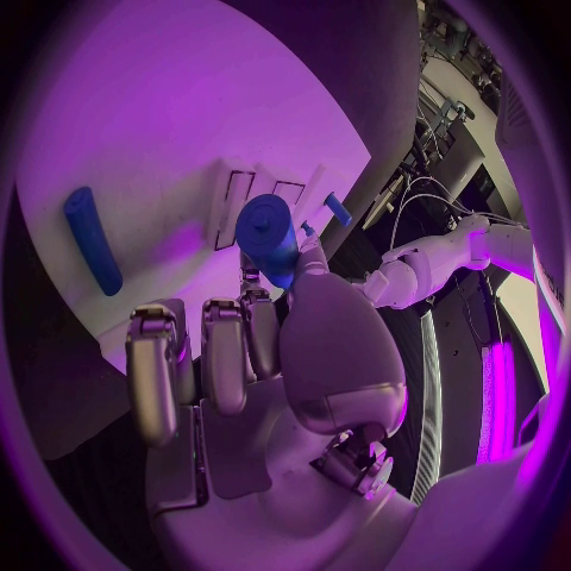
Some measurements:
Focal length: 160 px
The depth gap between the spot at (320, 139) and the farther spot at (397, 152) is 22 centimeters.
Of the spot at (368, 168) and the spot at (177, 252), the more distant from the viewpoint is the spot at (368, 168).
The camera is separated from the spot at (358, 140) by 17 centimeters.
